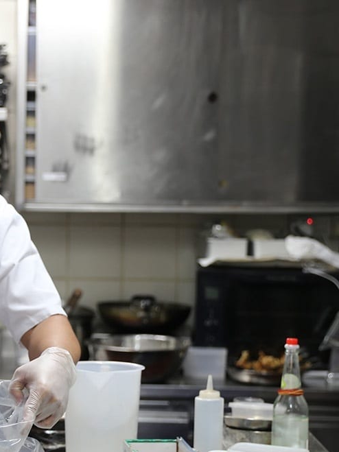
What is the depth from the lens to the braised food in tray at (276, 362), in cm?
339.4
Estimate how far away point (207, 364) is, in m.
3.451
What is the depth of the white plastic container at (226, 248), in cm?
360.4
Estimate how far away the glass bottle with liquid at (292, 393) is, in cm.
194.3
